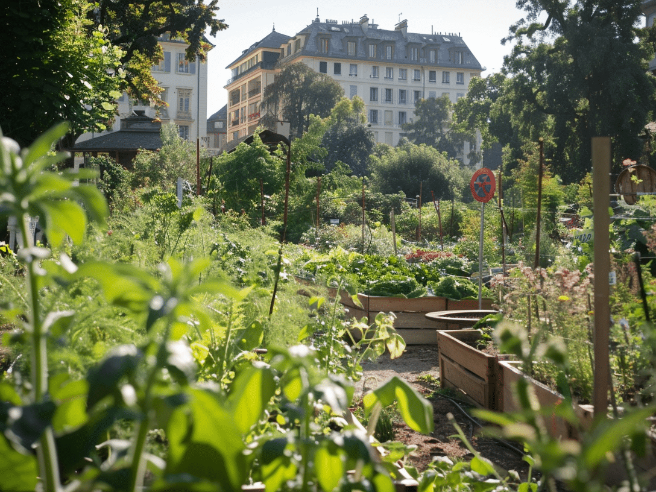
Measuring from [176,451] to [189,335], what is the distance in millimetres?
1215

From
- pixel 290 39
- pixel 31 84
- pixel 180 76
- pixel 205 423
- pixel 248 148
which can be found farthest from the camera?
pixel 290 39

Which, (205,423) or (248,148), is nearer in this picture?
(205,423)

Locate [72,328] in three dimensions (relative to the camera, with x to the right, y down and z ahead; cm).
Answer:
(-50, 16, 125)

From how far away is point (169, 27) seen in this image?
54.2ft

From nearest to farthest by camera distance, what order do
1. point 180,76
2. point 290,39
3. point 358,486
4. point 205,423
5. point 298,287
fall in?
point 205,423 < point 358,486 < point 298,287 < point 180,76 < point 290,39

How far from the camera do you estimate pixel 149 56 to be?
52.7 ft

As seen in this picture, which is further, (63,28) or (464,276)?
(464,276)

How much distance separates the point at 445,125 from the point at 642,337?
6135cm

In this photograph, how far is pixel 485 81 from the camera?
108 ft

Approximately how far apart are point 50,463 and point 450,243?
15831mm

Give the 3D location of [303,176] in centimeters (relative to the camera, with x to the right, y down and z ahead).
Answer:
(-66, -188, 1719)

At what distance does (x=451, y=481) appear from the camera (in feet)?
5.51

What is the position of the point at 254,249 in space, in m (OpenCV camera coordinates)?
(-0.38, 0.02, 3.30)

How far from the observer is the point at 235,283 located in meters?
3.08

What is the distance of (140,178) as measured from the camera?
18757mm

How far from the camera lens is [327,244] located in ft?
39.5

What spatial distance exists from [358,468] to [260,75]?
65.8 meters

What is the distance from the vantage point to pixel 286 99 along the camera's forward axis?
52.0 metres

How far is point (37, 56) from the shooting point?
5.52 m

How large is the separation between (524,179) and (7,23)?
16.3 m

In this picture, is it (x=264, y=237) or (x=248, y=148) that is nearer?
(x=264, y=237)

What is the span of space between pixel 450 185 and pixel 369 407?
3664cm
